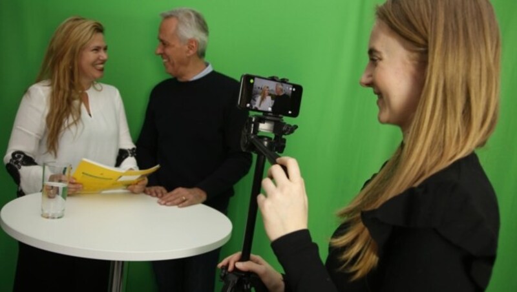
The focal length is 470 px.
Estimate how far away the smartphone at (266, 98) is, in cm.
123.6
